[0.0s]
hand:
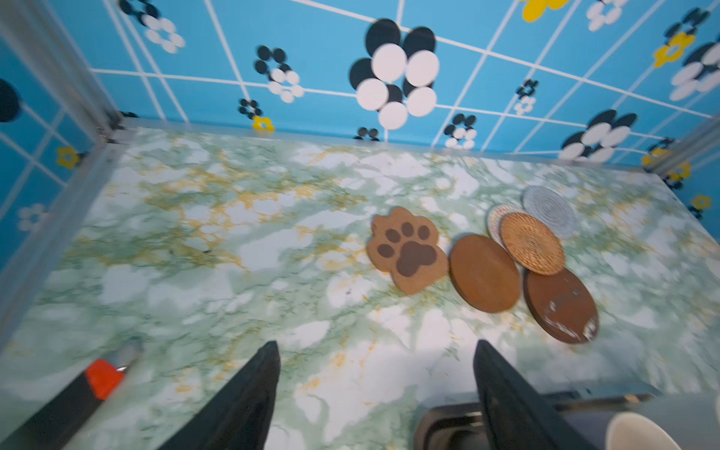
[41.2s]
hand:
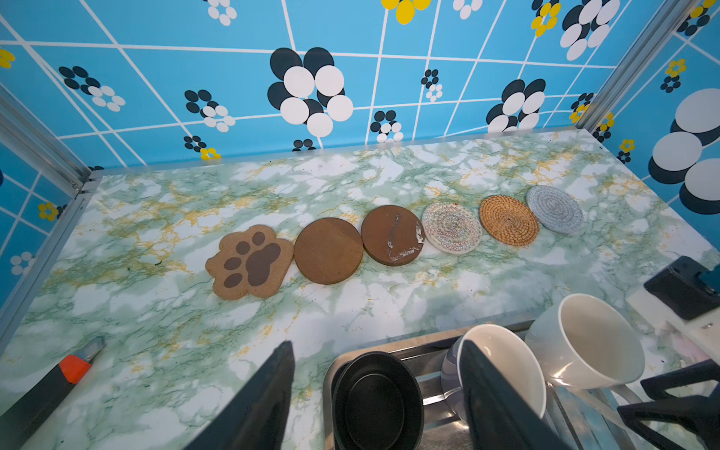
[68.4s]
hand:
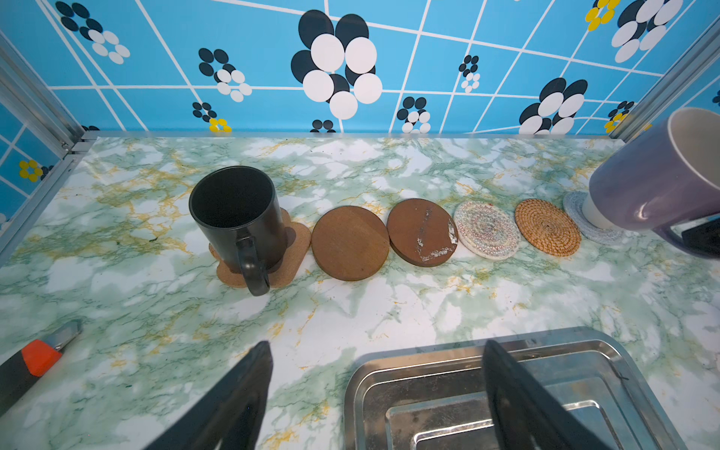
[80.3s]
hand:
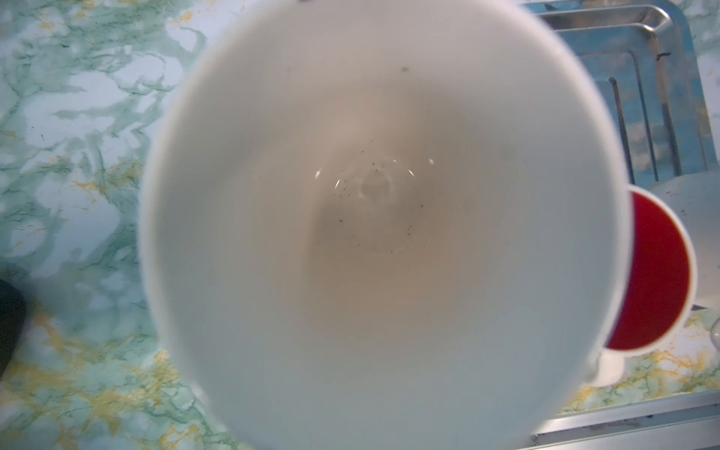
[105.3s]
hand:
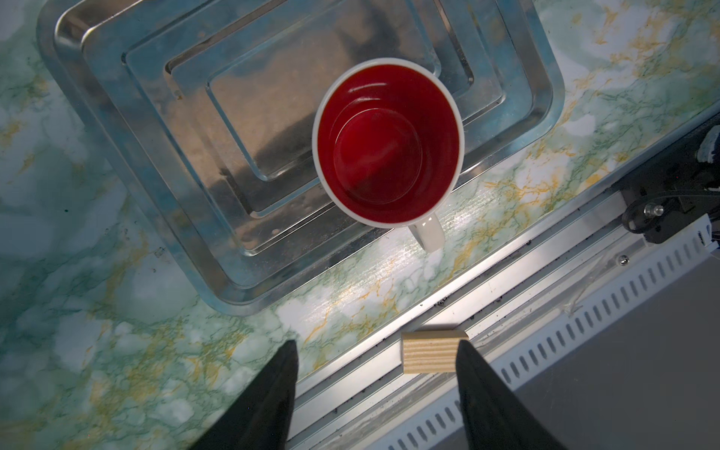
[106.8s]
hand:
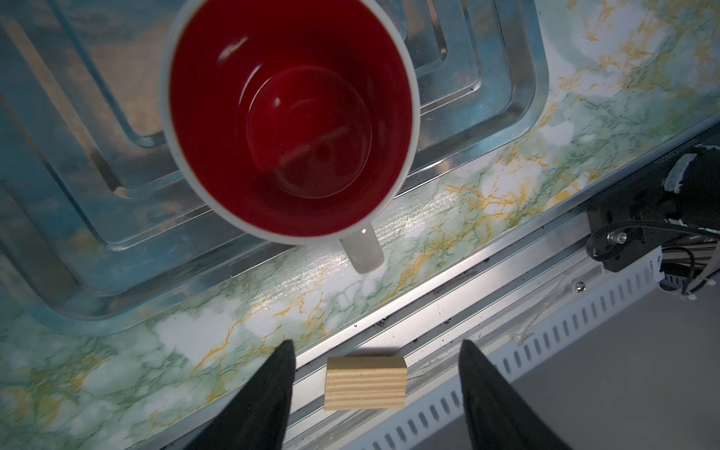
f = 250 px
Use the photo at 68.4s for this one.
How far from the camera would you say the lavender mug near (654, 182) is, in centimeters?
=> Approx. 26cm
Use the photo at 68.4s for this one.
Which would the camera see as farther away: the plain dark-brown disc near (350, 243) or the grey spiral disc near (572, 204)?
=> The grey spiral disc
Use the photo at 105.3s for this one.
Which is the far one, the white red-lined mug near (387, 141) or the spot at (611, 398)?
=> The spot at (611, 398)
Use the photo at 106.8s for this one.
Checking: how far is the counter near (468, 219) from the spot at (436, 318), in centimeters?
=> Approx. 8cm
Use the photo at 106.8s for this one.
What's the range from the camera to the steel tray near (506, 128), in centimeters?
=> Approx. 18cm
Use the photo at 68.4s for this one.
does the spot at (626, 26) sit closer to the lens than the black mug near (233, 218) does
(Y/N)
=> N
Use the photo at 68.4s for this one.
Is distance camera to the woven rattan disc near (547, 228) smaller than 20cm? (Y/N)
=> N
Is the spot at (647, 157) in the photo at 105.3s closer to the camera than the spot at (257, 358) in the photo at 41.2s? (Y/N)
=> Y
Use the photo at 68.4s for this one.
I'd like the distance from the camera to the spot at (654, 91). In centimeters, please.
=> Approx. 58cm
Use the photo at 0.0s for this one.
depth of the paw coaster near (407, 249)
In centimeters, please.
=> Approx. 36cm
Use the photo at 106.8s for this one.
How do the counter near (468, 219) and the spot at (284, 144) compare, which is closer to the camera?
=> The spot at (284, 144)
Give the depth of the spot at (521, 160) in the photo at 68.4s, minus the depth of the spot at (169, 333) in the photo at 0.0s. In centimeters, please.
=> 26cm
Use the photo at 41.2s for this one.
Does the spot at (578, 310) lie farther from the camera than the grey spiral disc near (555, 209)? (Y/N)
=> N
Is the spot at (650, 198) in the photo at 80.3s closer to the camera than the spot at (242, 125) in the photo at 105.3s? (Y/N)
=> Y
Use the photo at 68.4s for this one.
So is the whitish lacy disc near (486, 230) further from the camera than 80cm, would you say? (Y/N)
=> N
